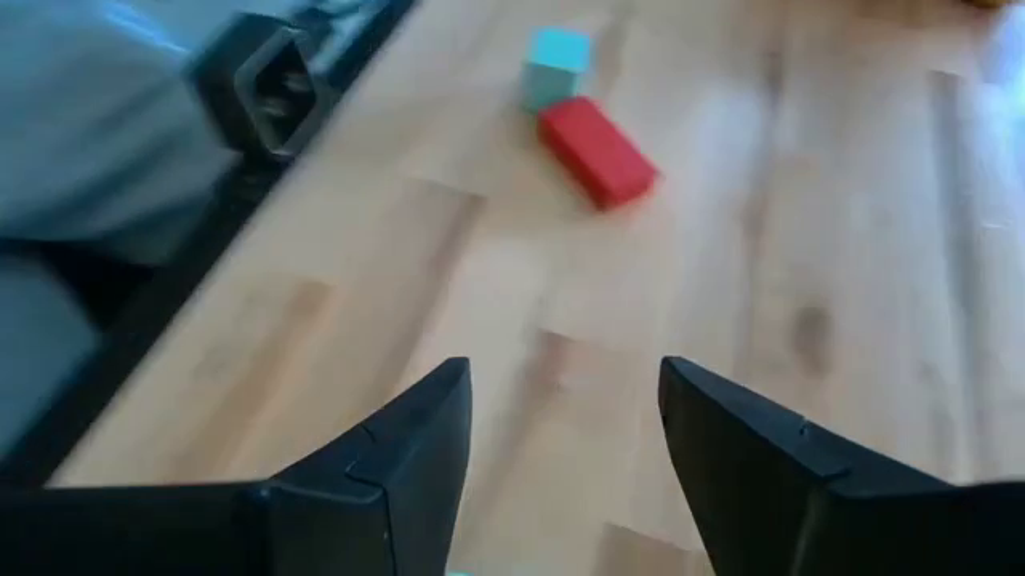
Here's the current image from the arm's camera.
From the image, the width of the red block is estimated at 31 millimeters.
From one end to the other, the red block is roughly 64 millimeters.
The camera sees the teal cube at a depth of 254 millimeters.
